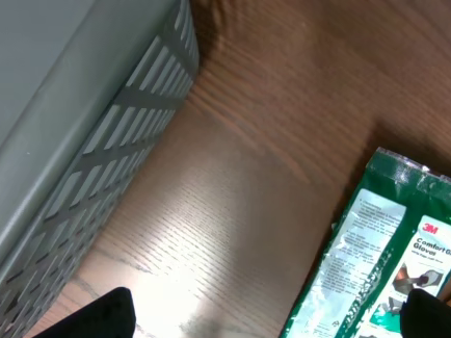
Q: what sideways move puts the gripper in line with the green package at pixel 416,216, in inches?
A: Right by 6.0 in.
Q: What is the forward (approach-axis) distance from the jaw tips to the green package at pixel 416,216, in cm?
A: 22.4 cm.
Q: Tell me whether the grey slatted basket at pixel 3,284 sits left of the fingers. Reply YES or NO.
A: YES.
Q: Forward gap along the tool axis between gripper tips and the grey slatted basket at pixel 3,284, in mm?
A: 57 mm.
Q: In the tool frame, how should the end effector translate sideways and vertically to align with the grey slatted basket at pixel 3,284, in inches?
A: Left by 5.1 in, down by 1.8 in.
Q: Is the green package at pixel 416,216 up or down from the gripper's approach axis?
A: Down.
